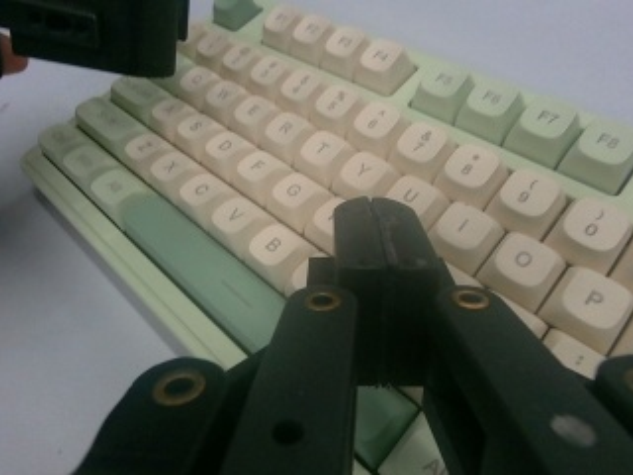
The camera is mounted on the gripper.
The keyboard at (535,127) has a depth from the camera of 130 mm.
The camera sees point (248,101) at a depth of 172 mm.
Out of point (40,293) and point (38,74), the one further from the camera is point (38,74).
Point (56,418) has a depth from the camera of 147 mm.
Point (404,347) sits 80 mm from the camera.
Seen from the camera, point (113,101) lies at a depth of 200 mm.
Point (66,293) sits 174 mm from the camera.
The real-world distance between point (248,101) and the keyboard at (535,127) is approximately 106 mm.
